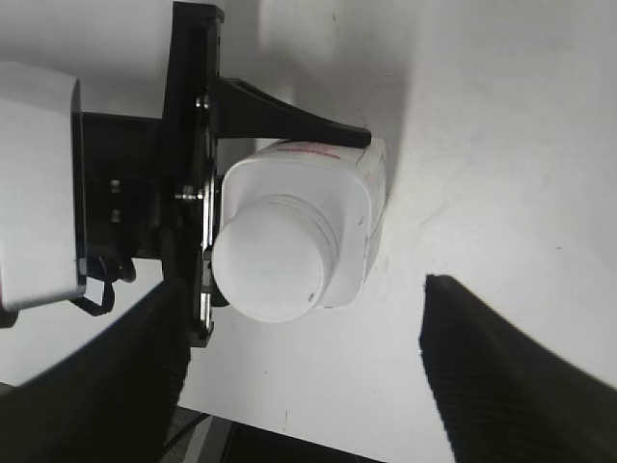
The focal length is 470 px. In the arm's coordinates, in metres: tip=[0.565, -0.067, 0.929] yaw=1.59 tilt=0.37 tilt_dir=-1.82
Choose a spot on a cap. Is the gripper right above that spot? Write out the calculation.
Cap: at (273, 258)
Spot straight below the gripper: (360, 233)
Error right in the image ≈ -0.023 m
Error up in the image ≈ -0.001 m
Image right, in the arm's axes = (cos(yaw), sin(yaw)) = (cos(1.59), sin(1.59)) = (-0.019, 1.000)
Image up, in the arm's axes = (-sin(yaw), cos(yaw)) = (-1.000, -0.019)
Move = error right · image right + error up · image up = -0.023 · (-0.019, 1.000) + (-0.001) · (-1.000, -0.019) = (0.001, -0.023) m
New position = tip + move = (0.565, -0.067) + (0.001, -0.023) = (0.566, -0.090) m
Distance to move = √(0.001² + (-0.023)²) = 0.023 m
Lined up (within 0.02 m)? 0.023 ≥ 0.02, so no
